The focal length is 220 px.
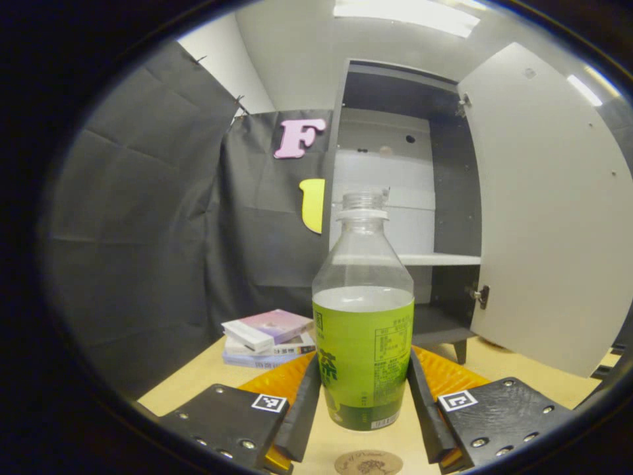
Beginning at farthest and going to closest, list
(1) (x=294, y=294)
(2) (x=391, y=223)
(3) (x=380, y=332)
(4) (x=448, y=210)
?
(1) (x=294, y=294) → (2) (x=391, y=223) → (4) (x=448, y=210) → (3) (x=380, y=332)

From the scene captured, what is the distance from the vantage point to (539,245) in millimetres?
202

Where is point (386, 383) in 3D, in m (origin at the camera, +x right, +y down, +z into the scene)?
(0.035, 0.096, 0.088)

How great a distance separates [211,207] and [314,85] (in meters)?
2.539

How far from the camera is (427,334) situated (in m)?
0.382

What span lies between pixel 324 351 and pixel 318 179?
1.125 metres

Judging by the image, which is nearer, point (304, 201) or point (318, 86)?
point (304, 201)

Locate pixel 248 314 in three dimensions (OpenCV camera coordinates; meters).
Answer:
(-0.384, 0.458, 1.026)

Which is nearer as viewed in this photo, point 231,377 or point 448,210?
point 231,377

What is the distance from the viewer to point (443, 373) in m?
0.078

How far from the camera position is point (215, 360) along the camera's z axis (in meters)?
0.462

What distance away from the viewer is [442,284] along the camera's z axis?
22.15 inches

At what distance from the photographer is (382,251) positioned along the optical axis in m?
0.110

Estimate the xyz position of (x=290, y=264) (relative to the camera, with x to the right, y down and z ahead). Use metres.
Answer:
(-0.132, 0.152, 1.029)

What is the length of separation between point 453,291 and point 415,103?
0.762 metres

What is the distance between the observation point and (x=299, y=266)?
1.025 meters

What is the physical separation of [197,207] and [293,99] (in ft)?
9.055

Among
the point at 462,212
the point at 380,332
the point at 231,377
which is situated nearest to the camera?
the point at 380,332

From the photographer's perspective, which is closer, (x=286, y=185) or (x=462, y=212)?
(x=462, y=212)

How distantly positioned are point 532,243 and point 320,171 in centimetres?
108.9

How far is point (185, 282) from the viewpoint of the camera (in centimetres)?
85.7

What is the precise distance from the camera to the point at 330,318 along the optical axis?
0.325 ft

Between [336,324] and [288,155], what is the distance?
1.274 metres
